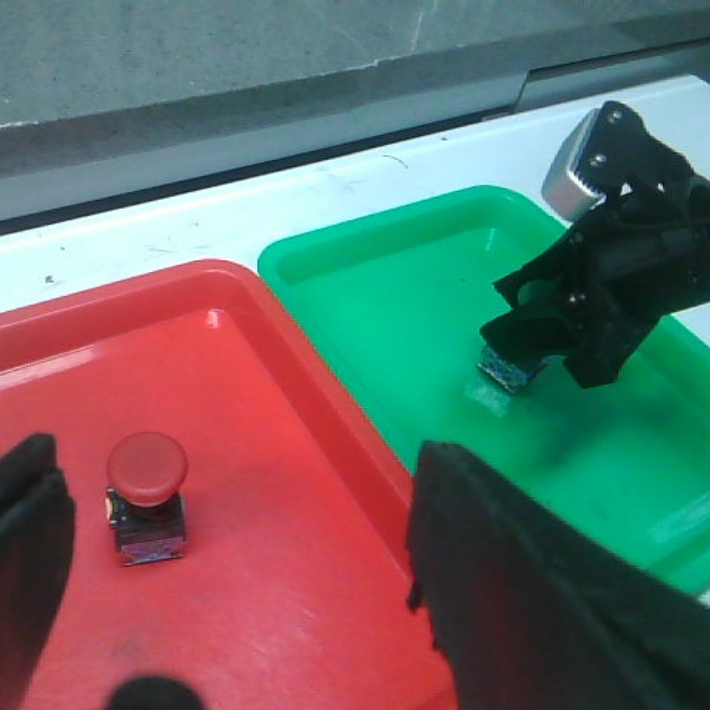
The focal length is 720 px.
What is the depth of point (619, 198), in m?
0.377
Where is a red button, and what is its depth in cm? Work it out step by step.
Position in the image: (147, 469)
Edges: (120, 494), (175, 439)
Size in pixels = sqrt((175 - 120)^2 + (494 - 439)^2) = 78 px
Actual size ≈ 3.7 cm
Depth = focal length * actual size / size in pixels = 720 * 3.7 / 78 = 34.2 cm
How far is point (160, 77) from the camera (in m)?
0.571
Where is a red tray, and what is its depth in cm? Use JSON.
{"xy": [281, 613], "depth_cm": 37.6}
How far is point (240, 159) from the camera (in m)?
0.640
